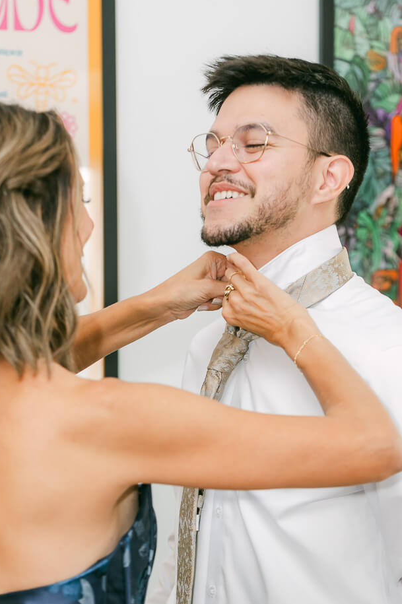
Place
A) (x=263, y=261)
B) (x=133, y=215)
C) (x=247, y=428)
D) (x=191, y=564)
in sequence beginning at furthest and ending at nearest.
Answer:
(x=133, y=215), (x=263, y=261), (x=191, y=564), (x=247, y=428)

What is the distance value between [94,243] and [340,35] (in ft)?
2.79

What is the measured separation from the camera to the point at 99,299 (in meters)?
1.72

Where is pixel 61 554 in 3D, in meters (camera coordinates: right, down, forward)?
(-0.17, 0.31, 0.83)

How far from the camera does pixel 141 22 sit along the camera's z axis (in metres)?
1.69

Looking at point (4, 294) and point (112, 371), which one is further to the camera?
point (112, 371)

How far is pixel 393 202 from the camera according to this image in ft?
5.93

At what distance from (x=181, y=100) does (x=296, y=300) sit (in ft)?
2.71

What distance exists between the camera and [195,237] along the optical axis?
177 cm

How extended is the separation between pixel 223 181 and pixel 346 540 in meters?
0.64

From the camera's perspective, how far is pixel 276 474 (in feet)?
2.56

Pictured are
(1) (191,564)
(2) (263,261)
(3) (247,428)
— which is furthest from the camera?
(2) (263,261)

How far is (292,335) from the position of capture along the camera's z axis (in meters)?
0.95

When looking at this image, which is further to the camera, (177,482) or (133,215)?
(133,215)

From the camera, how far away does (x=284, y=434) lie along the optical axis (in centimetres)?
78

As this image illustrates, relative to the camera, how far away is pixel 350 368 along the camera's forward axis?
0.89 meters

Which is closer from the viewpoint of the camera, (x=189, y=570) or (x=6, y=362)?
(x=6, y=362)

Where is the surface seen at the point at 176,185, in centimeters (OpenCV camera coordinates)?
(-6, -30, 174)

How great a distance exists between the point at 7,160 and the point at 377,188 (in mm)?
1250

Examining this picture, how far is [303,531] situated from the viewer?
3.32 feet

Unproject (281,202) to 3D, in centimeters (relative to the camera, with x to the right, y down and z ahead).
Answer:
(15, -18, 120)

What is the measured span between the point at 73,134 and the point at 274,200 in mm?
708

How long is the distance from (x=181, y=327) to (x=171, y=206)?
322 millimetres
